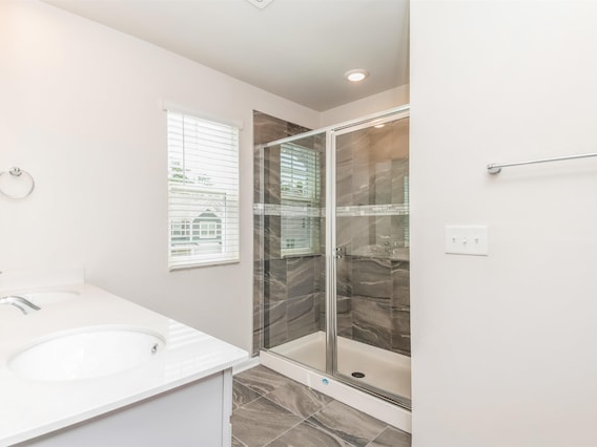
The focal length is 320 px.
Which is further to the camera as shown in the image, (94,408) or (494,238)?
(494,238)

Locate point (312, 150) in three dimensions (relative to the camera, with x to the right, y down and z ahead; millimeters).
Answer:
(119, -620, 2759)

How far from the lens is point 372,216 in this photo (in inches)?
107

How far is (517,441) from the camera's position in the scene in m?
1.29

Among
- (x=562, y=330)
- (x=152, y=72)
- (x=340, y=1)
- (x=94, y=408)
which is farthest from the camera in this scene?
(x=152, y=72)

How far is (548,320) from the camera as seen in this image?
1.23 metres

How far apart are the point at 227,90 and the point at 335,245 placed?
1.48 m

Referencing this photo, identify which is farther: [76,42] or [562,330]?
[76,42]

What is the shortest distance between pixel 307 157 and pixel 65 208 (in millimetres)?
1781

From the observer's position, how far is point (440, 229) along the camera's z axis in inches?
58.3

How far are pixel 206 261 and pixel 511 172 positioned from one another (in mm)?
1942

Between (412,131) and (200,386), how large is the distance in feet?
4.58

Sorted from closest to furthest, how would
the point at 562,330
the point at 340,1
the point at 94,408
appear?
1. the point at 94,408
2. the point at 562,330
3. the point at 340,1

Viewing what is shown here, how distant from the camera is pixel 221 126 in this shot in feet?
8.19

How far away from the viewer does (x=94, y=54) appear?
73.4 inches

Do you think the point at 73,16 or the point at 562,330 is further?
the point at 73,16

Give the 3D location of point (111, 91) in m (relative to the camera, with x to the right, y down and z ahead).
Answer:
(-1.13, -0.80, 1.94)

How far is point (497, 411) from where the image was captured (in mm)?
1338

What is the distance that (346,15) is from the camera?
6.05ft

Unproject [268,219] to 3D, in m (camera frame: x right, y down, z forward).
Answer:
(-0.26, -0.03, 2.80)

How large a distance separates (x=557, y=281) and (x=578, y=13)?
0.96m

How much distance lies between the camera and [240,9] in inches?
70.0

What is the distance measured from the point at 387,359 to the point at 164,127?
8.10 feet
